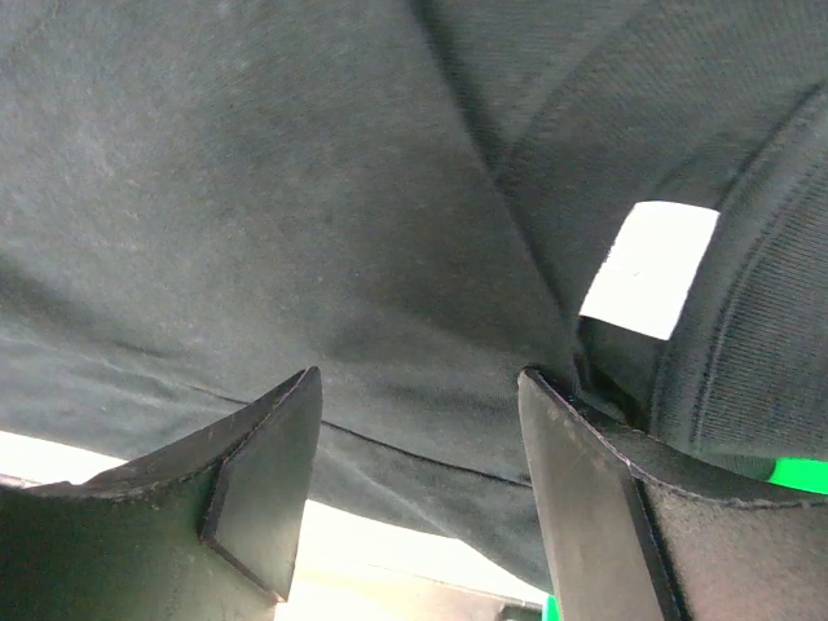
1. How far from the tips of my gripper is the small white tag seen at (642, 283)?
Looks like 7 centimetres.
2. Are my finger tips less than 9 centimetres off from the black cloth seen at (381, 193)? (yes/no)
Yes.
